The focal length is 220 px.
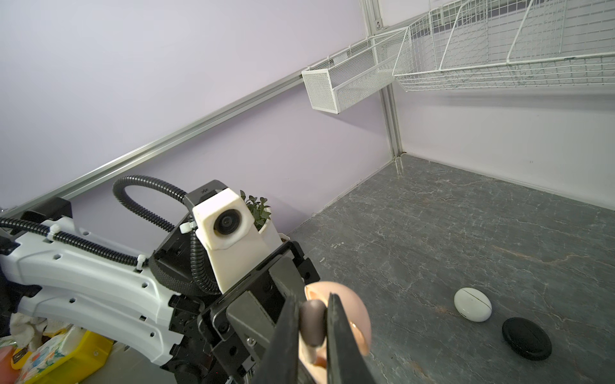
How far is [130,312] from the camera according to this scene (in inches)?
11.92

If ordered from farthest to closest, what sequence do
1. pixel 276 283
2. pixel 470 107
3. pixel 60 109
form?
pixel 470 107 → pixel 60 109 → pixel 276 283

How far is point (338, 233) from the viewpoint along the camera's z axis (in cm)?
61.5

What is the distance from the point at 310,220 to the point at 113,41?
0.624 meters

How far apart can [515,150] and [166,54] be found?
0.846 meters

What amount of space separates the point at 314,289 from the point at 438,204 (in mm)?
545

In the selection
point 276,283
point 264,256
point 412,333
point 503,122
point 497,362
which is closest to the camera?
point 276,283

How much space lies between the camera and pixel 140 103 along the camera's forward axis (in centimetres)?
49.4

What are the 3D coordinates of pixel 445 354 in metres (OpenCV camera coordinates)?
(0.206, 0.244, 0.331)

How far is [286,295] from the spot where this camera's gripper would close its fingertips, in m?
0.079

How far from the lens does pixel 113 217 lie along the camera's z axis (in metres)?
0.526

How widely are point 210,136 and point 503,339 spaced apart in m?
0.692

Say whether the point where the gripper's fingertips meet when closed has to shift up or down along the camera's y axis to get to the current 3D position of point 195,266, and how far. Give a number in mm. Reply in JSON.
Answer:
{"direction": "down", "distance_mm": 22}

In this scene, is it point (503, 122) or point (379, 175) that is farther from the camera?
point (379, 175)

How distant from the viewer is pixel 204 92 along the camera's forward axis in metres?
0.541

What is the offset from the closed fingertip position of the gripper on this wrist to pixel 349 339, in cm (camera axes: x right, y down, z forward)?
(1.3, -0.5, -2.7)

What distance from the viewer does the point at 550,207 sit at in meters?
0.446

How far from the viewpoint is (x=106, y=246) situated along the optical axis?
0.277 meters

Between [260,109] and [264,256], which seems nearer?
[264,256]

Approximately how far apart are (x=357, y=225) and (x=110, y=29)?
0.702 m

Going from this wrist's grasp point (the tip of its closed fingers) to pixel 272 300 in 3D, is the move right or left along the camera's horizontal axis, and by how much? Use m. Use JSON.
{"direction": "left", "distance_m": 0.032}

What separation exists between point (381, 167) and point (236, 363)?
795 mm

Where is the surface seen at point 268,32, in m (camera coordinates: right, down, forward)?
(-0.111, -0.375, 0.568)

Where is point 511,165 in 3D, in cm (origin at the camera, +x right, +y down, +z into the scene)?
(50.3, -4.3, 54.0)

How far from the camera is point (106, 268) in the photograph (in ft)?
0.870

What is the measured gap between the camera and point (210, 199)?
0.157 meters

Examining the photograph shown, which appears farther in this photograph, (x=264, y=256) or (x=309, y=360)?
(x=264, y=256)
